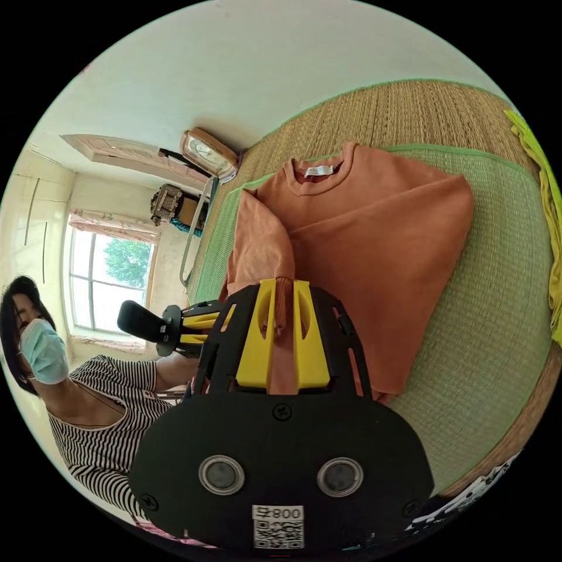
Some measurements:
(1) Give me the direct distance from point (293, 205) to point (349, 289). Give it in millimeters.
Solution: approx. 235 millimeters
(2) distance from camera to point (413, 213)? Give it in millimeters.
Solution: approx. 146 millimeters
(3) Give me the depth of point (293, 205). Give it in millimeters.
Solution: approx. 345 millimeters
